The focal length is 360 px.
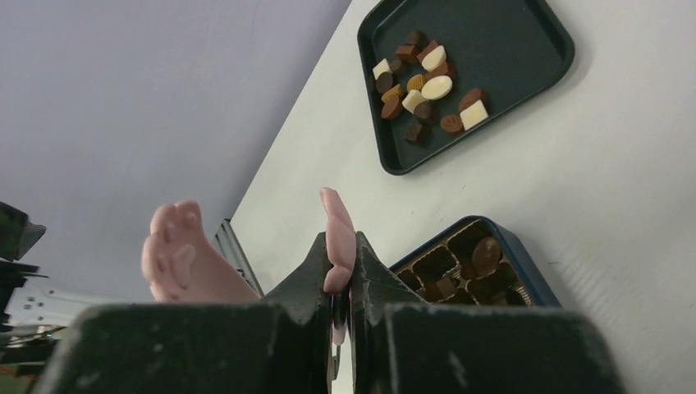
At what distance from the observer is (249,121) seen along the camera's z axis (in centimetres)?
76.6

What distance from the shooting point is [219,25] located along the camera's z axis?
2.158 feet

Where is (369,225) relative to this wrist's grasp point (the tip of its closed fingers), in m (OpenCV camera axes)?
(0.033, 0.020, 0.329)

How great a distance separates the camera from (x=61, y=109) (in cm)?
59.8

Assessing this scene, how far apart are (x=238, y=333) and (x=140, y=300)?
37.21 inches

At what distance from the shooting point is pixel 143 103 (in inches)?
25.74

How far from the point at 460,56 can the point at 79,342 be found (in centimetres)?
49.5

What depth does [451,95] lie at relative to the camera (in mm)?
442

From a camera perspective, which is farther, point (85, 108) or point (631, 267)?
point (85, 108)

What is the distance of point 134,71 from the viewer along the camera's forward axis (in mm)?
625

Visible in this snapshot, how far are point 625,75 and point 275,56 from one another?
0.605 meters

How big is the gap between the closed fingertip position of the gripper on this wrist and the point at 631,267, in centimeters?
24.6

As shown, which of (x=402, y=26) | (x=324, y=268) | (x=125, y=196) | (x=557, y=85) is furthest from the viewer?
(x=125, y=196)

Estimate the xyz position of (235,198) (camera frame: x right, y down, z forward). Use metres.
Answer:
(-0.259, 0.000, 0.826)

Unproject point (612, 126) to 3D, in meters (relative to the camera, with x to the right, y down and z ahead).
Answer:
(0.229, -0.062, 0.302)

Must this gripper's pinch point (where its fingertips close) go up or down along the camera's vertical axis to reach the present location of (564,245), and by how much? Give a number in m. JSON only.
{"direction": "down", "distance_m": 0.023}

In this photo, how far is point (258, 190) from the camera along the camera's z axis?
75.4cm

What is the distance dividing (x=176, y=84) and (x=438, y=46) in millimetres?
485

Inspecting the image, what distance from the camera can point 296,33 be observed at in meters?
0.731

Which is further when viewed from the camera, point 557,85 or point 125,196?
point 125,196

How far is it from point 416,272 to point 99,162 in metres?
0.634

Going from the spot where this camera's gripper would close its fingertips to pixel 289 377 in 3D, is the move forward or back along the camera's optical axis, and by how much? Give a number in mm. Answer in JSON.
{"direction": "back", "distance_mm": 111}

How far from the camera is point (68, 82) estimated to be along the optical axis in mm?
587

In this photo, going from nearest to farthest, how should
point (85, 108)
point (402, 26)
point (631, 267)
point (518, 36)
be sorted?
point (631, 267)
point (518, 36)
point (402, 26)
point (85, 108)

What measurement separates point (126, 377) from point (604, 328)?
1.070ft

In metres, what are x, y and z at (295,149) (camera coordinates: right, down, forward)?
(-0.098, -0.094, 0.691)

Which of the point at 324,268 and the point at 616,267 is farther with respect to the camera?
the point at 616,267
